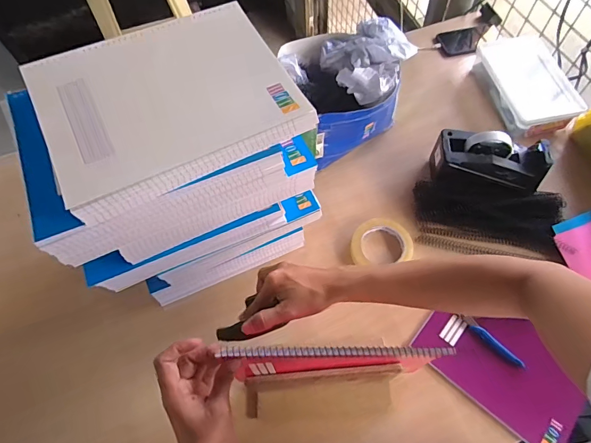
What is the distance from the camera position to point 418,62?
993 mm

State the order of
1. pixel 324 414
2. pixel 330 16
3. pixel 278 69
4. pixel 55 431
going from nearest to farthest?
pixel 278 69 < pixel 324 414 < pixel 55 431 < pixel 330 16

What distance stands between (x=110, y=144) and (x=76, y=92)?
3.07 inches

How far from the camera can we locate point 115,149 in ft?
1.311

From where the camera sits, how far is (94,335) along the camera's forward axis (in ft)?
2.341

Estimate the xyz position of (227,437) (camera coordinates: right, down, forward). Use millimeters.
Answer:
(-65, 215, 386)

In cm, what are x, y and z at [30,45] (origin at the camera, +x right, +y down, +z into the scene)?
(-134.2, -90.1, 212.6)

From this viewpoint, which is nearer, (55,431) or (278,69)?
(278,69)

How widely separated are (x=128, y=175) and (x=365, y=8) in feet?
5.079

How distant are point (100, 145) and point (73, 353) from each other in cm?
45.9

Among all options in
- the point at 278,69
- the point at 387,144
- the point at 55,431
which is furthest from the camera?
the point at 387,144

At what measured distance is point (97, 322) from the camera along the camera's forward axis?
719 mm

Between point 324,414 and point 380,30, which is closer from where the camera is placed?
point 324,414

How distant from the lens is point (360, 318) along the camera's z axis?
62.8 centimetres

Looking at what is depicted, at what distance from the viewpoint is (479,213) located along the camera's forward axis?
26.88 inches

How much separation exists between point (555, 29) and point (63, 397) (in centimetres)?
122.1

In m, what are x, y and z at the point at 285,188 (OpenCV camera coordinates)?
(-0.010, -0.043, 0.503)

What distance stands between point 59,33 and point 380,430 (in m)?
2.399

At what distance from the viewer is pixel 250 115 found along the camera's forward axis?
40.9cm

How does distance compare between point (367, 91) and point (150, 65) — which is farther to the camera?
point (367, 91)

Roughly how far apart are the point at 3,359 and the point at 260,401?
41.2 cm

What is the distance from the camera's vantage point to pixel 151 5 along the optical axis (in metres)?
1.991

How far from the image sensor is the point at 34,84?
431 millimetres
